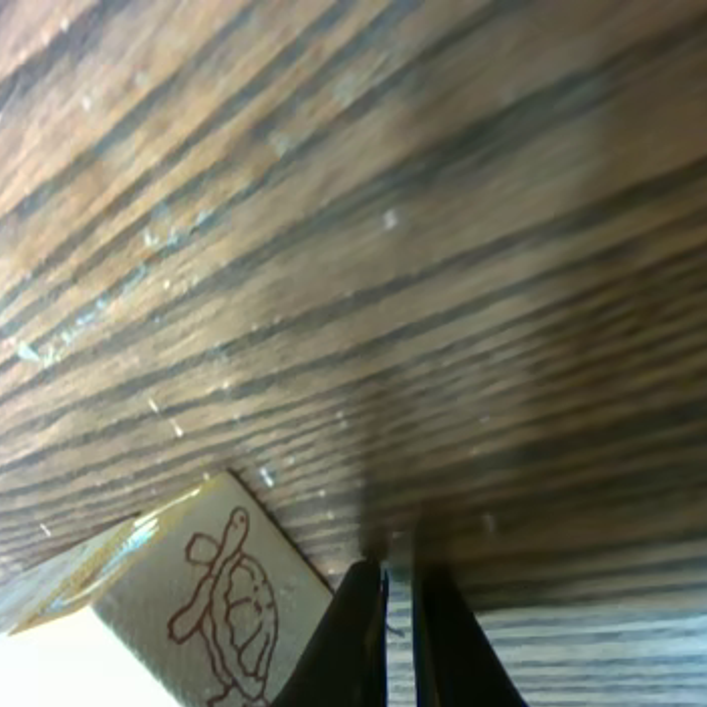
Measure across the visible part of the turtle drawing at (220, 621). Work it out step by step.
Physical span ≈ 1.6 cm
Edge pixels: (169, 638), (275, 604)
Span in the image = √((275 - 169)² + (638 - 604)²) = 111 px
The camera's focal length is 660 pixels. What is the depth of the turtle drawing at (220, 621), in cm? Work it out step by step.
Distance = focal length · physical span / span in the image = 660 · 1.6 / 111 = 9.5 cm
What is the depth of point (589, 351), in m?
0.07
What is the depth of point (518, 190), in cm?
6.4
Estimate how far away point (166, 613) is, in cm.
8.7
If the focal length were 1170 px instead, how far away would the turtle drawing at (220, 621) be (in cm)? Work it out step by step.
Distance = focal length · physical span / span in the image = 1170 · 1.6 / 111 = 16.9 cm
